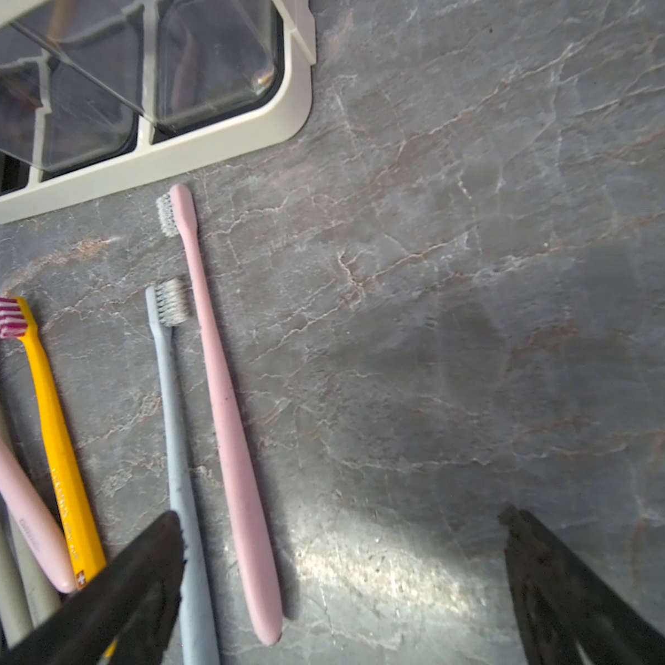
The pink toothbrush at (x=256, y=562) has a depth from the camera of 14 centimetres.
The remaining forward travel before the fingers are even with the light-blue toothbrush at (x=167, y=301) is 10 centimetres.
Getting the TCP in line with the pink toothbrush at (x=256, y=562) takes 3 centimetres left and 5 centimetres down.
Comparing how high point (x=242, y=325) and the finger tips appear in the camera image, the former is higher.
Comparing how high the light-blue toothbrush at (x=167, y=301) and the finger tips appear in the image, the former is higher.
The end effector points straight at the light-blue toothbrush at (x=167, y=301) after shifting 8 centimetres left and 2 centimetres up.
